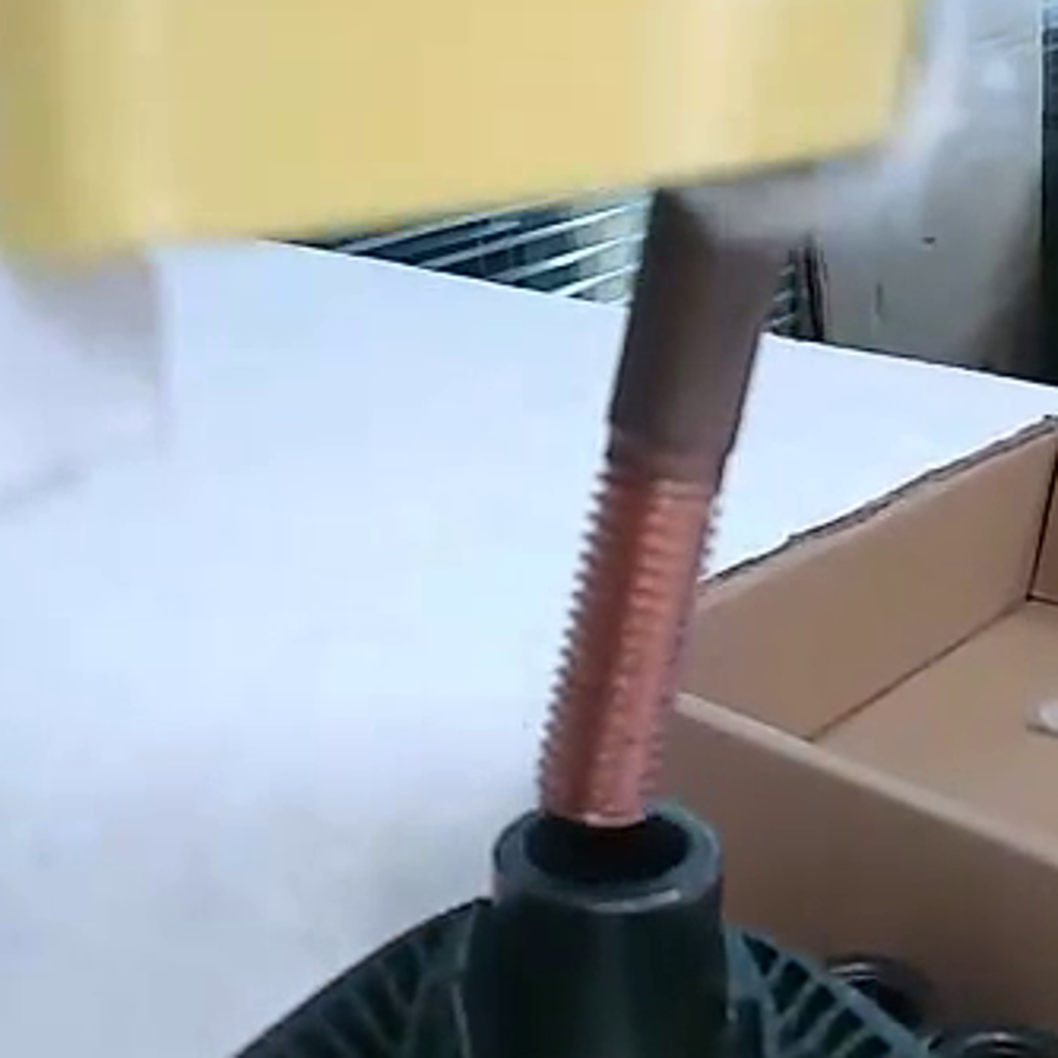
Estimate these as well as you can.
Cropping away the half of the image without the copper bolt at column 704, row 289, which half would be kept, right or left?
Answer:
right
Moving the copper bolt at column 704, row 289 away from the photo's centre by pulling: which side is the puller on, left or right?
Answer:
right
